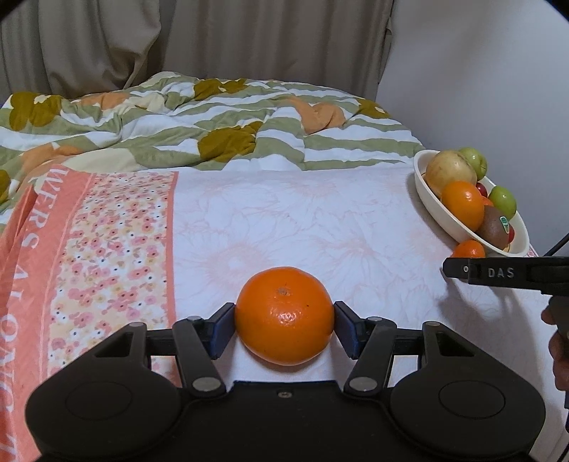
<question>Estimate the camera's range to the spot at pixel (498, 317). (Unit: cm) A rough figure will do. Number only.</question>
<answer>20</answer>
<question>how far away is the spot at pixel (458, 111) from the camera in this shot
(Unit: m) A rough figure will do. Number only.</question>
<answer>0.77</answer>
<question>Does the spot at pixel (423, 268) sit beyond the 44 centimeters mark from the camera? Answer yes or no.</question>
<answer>no</answer>
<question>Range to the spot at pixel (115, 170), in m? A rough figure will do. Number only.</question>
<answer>0.50</answer>
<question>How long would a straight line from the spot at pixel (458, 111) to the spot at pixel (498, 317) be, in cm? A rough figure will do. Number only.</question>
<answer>94</answer>
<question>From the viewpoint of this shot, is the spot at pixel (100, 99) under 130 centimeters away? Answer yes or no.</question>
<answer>yes</answer>
